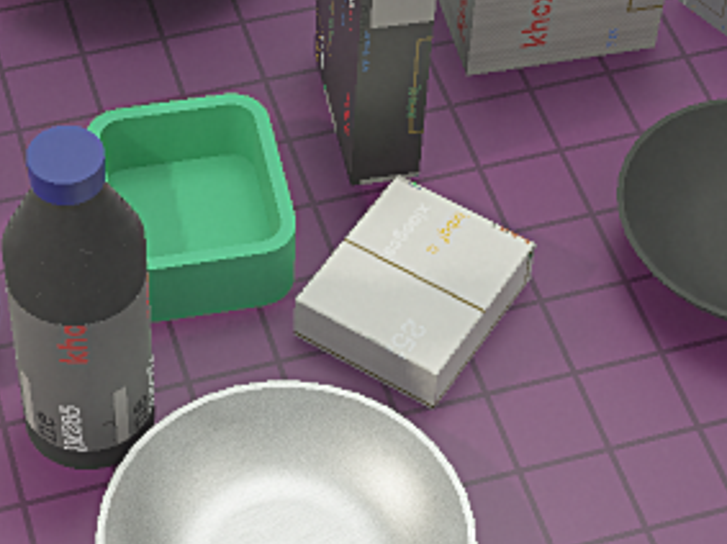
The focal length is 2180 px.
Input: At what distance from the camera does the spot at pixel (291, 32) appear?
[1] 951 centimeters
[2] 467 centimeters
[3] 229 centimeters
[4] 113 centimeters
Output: 4
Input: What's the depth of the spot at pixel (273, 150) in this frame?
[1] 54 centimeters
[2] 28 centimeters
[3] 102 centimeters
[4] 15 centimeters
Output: 3
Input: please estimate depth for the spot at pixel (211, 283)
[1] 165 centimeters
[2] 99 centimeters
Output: 2
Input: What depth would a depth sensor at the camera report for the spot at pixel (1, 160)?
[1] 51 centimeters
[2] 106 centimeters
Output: 2
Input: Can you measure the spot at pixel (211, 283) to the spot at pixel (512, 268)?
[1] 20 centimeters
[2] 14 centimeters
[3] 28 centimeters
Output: 2
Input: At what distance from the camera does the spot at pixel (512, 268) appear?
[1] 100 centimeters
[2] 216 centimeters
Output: 1
